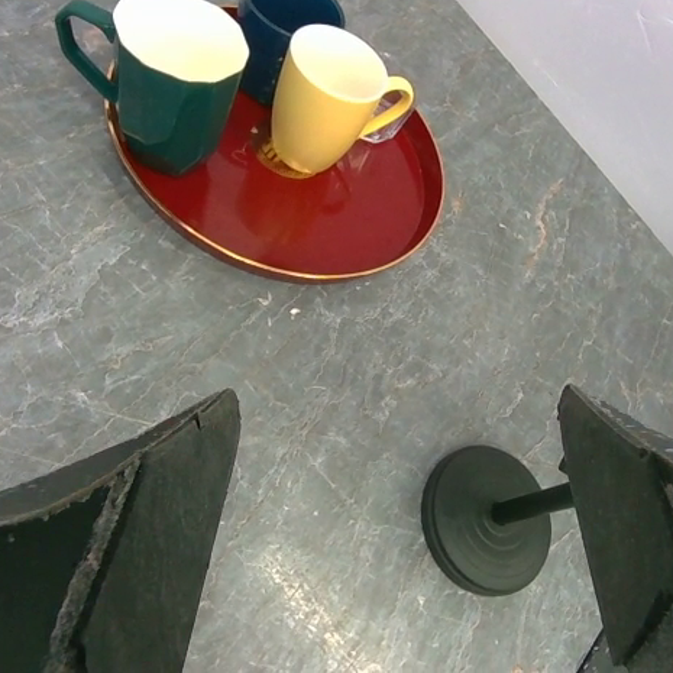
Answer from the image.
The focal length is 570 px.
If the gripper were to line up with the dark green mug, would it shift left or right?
Left

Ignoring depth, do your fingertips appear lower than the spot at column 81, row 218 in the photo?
Yes

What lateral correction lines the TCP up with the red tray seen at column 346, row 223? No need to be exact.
5 centimetres to the left

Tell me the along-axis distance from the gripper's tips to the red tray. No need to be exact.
32 centimetres

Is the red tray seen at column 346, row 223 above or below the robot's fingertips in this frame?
Above

